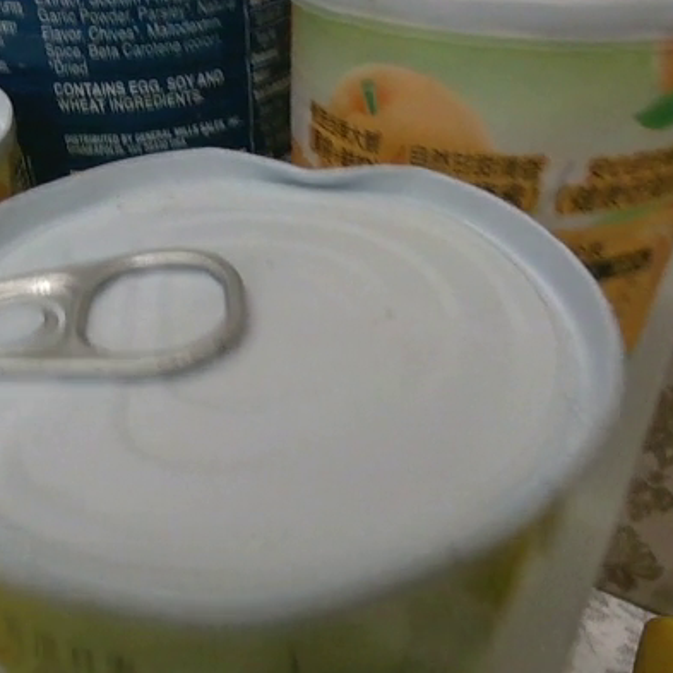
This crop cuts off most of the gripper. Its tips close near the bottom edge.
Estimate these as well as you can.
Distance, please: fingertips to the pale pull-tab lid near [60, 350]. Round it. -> Roughly 0.06 metres.
